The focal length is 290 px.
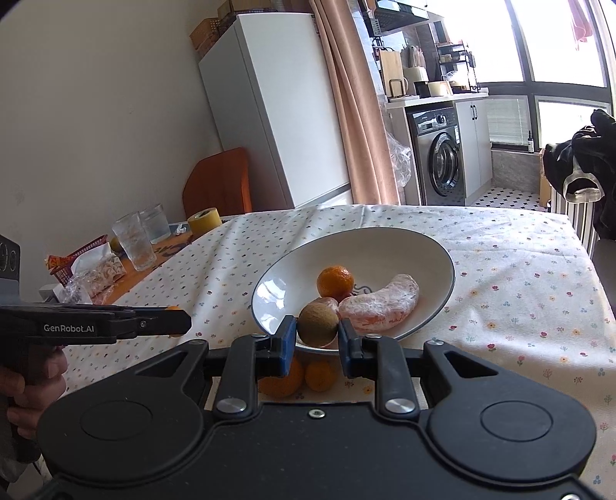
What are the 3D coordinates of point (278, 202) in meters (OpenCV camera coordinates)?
(-0.159, -0.220, 1.194)

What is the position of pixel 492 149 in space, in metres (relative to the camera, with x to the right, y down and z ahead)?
(1.623, -0.963, 2.162)

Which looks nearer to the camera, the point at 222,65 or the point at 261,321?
the point at 261,321

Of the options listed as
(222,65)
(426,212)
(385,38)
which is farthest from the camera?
(385,38)

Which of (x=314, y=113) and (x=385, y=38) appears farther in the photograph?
(x=385, y=38)

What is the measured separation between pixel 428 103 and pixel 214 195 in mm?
1378

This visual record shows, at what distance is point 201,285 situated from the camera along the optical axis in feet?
1.344

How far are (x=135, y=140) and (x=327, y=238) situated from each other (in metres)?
1.285

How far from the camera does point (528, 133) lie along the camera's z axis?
1.882m

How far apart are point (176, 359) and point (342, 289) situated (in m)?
0.217

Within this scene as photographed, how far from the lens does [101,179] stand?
1056 mm

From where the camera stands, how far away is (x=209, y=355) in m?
0.087

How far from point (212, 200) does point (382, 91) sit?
1.014 m

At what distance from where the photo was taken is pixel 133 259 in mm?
556

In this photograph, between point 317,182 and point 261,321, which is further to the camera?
point 317,182

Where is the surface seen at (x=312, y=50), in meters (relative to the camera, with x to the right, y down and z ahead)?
(-0.015, -0.880, 1.014)

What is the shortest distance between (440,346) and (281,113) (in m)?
1.107

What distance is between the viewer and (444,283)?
0.240 metres

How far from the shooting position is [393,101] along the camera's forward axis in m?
1.419

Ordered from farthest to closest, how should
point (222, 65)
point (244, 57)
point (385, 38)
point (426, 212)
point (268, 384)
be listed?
point (385, 38)
point (222, 65)
point (244, 57)
point (426, 212)
point (268, 384)

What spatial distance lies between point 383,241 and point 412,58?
98.94 inches

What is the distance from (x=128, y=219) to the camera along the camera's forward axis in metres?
0.535

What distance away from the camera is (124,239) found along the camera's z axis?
1.754 feet
